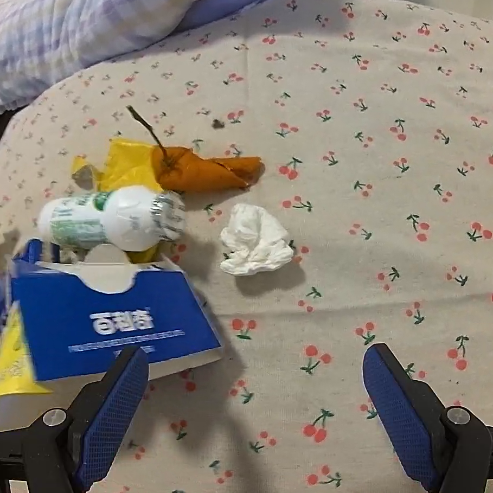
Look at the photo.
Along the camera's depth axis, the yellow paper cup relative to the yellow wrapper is closer.
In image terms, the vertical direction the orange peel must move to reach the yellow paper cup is down.
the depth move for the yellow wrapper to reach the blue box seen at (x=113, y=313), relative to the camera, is closer
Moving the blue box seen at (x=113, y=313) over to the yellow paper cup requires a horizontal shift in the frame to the left.
